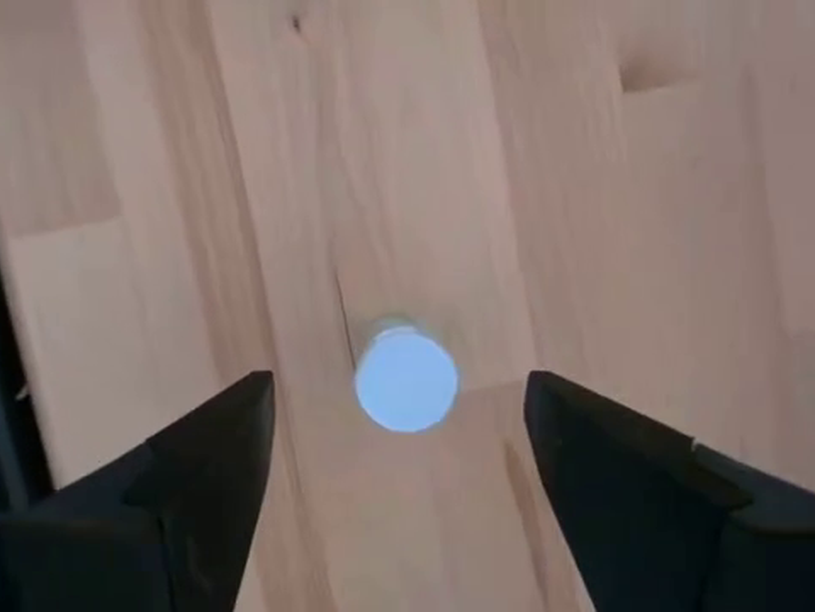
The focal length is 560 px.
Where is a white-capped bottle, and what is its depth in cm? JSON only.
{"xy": [406, 378], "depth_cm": 14.5}
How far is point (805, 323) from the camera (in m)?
0.21
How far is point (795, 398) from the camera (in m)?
0.21
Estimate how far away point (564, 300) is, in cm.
20.6
